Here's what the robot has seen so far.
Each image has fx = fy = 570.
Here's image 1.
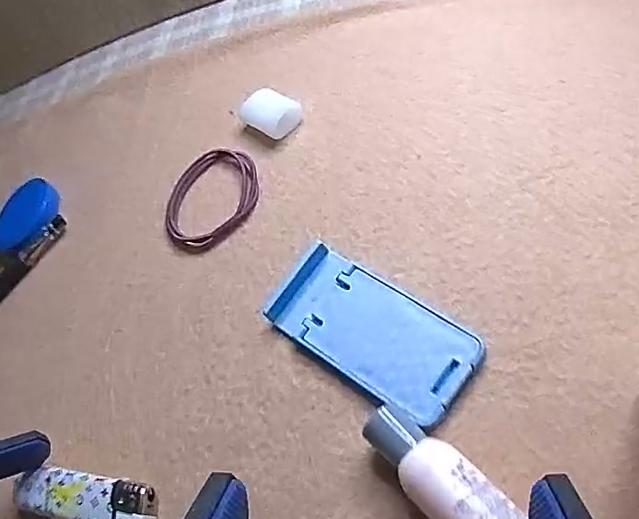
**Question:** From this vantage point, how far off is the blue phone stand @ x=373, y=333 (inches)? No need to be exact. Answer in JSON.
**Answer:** {"result_in": 8}

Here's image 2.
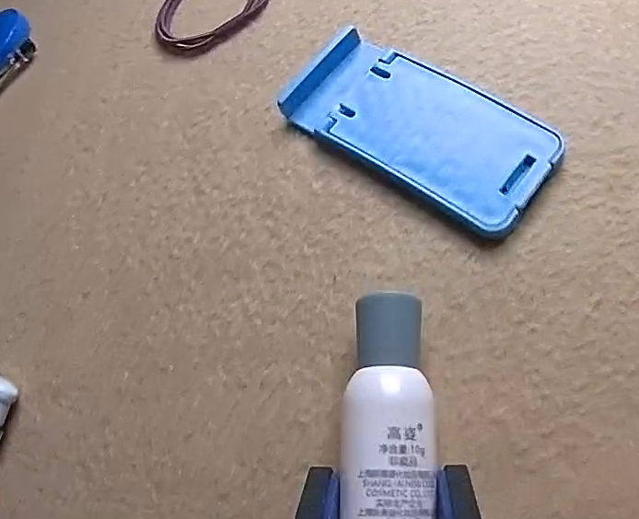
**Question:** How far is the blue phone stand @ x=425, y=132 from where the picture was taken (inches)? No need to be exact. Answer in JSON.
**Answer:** {"result_in": 6}

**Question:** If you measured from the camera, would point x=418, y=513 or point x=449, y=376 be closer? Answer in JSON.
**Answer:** {"result": "point x=418, y=513"}

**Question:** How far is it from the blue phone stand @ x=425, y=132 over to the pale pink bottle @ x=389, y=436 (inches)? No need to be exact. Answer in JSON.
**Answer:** {"result_in": 3}

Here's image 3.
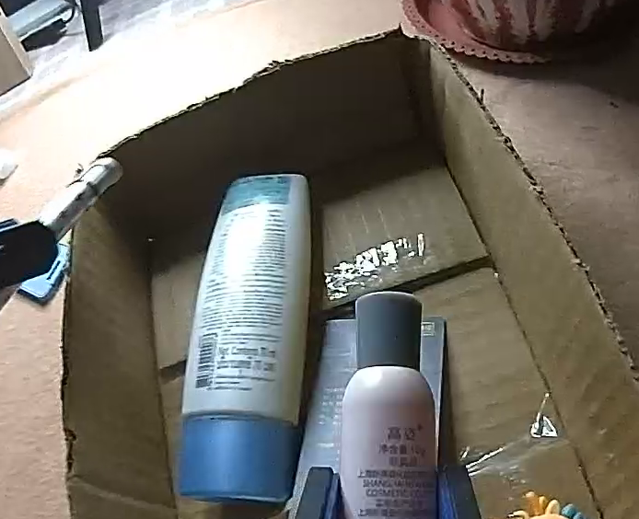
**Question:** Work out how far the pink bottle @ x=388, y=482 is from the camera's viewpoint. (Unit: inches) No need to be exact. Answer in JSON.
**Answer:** {"result_in": 4}

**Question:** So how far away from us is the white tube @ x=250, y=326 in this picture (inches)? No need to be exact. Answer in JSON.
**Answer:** {"result_in": 8}

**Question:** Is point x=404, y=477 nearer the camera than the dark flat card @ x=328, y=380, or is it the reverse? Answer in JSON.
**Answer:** {"result": "point x=404, y=477"}

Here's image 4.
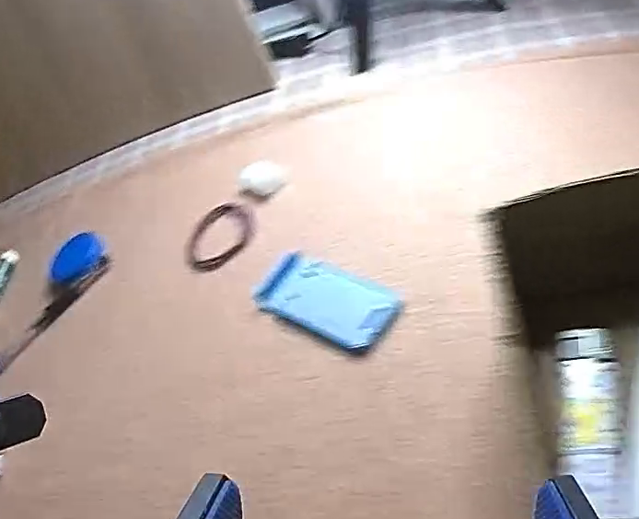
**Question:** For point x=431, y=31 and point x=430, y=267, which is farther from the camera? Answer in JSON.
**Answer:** {"result": "point x=431, y=31"}

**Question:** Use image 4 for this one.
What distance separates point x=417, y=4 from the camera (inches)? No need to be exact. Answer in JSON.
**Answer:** {"result_in": 20}

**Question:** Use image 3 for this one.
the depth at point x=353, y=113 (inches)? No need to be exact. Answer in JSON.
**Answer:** {"result_in": 10}

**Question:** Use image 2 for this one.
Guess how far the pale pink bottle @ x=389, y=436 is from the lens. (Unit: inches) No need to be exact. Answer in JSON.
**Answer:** {"result_in": 4}

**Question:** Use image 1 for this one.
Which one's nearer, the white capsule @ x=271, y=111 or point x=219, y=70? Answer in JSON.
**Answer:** {"result": "white capsule @ x=271, y=111"}

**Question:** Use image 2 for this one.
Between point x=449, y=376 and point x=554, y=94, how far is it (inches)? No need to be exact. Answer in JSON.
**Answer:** {"result_in": 3}

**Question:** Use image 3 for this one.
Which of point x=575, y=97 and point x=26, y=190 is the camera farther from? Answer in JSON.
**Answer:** {"result": "point x=26, y=190"}

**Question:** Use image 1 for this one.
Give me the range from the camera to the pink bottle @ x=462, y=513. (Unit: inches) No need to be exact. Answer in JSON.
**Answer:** {"result_in": 6}

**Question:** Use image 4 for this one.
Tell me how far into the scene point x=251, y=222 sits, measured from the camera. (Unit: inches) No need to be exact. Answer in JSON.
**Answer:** {"result_in": 15}

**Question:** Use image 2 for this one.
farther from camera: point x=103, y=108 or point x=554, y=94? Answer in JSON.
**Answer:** {"result": "point x=103, y=108"}

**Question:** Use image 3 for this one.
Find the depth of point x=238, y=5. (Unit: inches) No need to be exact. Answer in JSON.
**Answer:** {"result_in": 17}

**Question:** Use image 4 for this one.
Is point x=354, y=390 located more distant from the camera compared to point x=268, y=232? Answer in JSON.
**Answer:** {"result": false}

